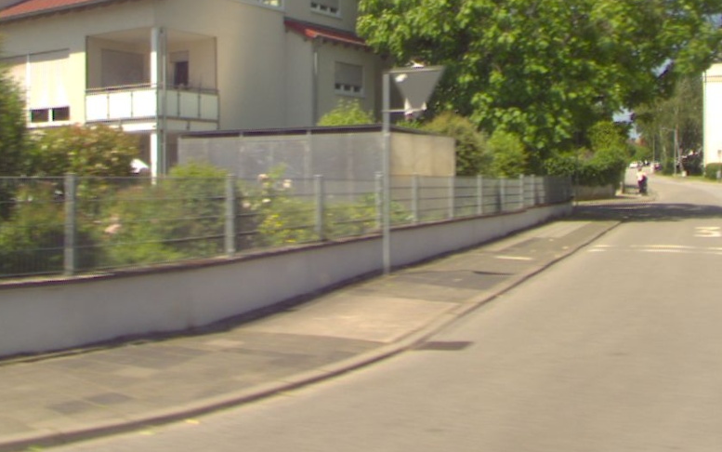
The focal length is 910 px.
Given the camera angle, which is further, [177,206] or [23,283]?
[177,206]

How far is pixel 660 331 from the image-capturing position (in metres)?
9.50

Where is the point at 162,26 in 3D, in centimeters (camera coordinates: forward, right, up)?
(2569, -575, 553)

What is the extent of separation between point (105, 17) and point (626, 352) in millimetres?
21878

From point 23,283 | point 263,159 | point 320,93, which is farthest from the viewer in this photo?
point 320,93

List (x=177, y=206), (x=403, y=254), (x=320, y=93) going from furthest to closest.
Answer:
(x=320, y=93), (x=403, y=254), (x=177, y=206)

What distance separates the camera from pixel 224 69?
1106 inches

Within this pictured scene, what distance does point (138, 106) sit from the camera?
2593 centimetres

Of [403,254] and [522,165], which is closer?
[403,254]

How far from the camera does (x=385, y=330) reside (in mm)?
9657

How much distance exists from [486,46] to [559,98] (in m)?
2.77

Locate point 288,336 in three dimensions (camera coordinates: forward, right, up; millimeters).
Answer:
(9148, -741, -1059)

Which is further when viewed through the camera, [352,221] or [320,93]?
[320,93]

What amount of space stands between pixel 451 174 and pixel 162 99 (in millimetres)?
9137

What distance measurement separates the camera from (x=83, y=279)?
7.81 meters

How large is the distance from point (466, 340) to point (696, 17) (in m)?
22.8

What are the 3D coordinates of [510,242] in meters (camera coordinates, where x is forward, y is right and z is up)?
(22.37, 3.51, -0.35)

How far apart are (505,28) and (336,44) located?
596cm

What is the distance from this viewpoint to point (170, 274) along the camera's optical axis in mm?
8845

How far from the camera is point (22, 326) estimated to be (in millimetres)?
7498

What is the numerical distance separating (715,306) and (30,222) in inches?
312

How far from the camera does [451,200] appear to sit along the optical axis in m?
18.9

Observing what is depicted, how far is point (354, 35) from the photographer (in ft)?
113
